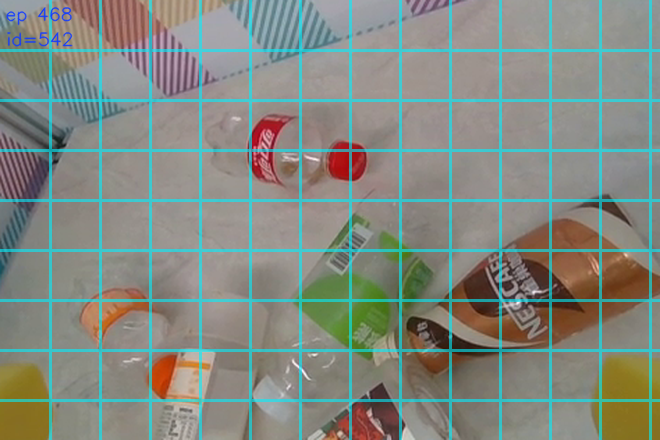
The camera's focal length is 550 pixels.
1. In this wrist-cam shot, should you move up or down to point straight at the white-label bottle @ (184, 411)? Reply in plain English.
Should be down.
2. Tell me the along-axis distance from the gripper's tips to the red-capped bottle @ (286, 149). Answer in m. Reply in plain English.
It's 0.341 meters.
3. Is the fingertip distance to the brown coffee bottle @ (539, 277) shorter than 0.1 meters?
nope
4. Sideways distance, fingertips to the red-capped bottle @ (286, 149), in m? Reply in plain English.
Around 0.022 meters to the left.
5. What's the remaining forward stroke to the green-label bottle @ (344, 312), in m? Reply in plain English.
0.198 meters ahead.
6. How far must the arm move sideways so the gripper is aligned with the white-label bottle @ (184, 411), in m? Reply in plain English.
0.084 meters to the left, approximately.
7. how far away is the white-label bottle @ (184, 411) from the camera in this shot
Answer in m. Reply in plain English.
Somewhere near 0.357 meters.
